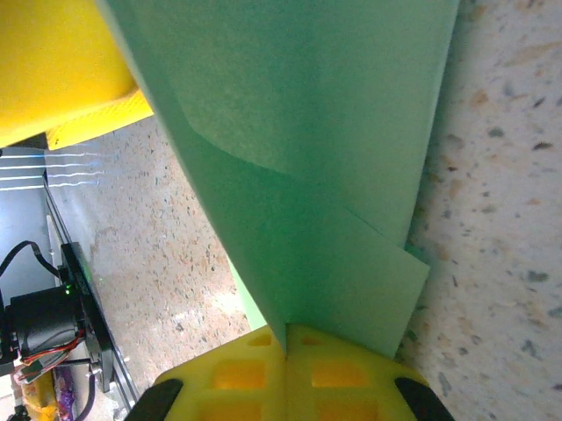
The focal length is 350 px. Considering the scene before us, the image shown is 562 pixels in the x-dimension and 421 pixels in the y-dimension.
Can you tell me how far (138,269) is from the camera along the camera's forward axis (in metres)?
0.214

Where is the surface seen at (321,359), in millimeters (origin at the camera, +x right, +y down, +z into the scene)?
(8, 30, 70)

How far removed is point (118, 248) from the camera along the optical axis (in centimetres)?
24.9

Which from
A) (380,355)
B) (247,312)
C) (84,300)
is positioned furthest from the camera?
(84,300)

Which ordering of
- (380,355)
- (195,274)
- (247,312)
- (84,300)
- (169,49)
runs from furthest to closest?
1. (84,300)
2. (195,274)
3. (247,312)
4. (380,355)
5. (169,49)

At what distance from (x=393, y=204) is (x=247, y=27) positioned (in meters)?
0.039

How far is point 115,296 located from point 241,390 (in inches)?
10.05

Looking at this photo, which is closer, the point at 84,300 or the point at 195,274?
the point at 195,274

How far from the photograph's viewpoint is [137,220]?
0.201m

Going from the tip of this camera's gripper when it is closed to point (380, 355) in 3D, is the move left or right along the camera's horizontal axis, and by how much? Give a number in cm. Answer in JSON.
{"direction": "right", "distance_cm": 1.9}

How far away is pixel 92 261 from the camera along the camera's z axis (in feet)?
1.111

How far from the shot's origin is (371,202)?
0.210ft

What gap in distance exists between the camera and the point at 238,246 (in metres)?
0.064

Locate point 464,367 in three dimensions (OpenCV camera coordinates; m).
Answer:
(0.033, 0.028, 0.061)

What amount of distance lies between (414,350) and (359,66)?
5.5 centimetres

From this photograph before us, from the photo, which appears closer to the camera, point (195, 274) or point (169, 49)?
point (169, 49)

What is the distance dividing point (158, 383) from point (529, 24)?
82 mm

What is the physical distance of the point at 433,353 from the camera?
0.216 feet

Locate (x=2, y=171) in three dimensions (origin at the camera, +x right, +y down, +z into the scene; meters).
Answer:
(-0.455, -0.069, 0.552)

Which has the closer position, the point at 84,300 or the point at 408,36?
the point at 408,36

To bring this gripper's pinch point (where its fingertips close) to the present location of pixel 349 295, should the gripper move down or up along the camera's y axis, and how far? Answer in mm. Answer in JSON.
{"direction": "up", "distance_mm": 18}

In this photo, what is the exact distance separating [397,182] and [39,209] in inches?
28.10

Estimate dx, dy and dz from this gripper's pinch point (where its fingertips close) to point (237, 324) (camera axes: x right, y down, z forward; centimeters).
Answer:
(-1.8, 0.6, 3.2)

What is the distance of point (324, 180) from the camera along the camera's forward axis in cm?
6.4

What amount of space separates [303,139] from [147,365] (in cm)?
22.6

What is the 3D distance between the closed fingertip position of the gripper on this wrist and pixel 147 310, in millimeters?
147

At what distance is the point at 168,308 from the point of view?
0.596 ft
